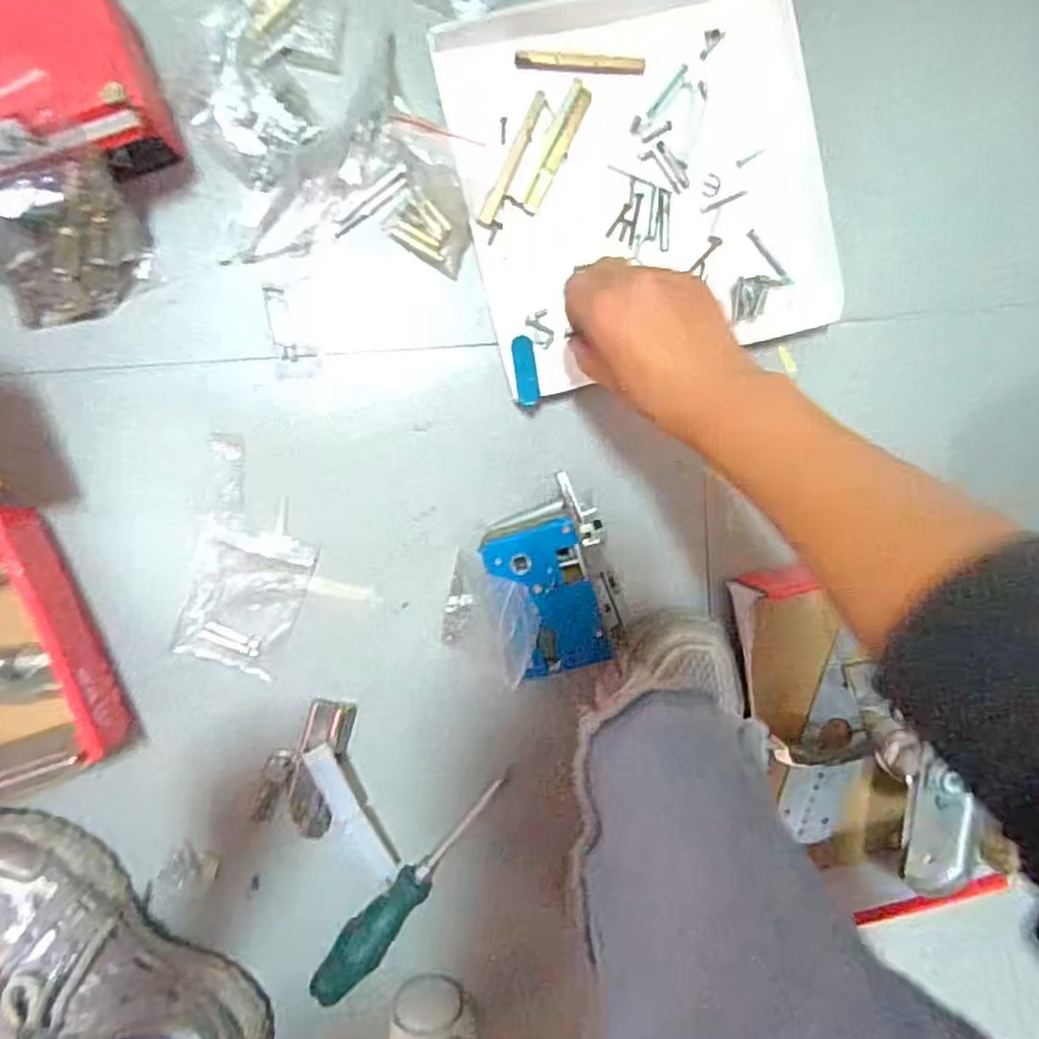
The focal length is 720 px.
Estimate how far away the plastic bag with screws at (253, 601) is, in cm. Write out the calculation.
Edges: (272, 532), (230, 667)
True size parallel to the image plane ≈ 9.2 cm
Size in pixels = √((272 − 230)² + (667 − 532)²) = 141 px
Depth = focal length × true size / size in pixels = 720 × 9.2 / 141 = 47.0 cm
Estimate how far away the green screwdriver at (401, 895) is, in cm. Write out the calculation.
Edges: (494, 781), (336, 1005)
True size parallel to the image plane ≈ 18.7 cm
Size in pixels = √((494 − 336)² + (1005 − 781)²) = 274 px
Depth = focal length × true size / size in pixels = 720 × 18.7 / 274 = 49.1 cm
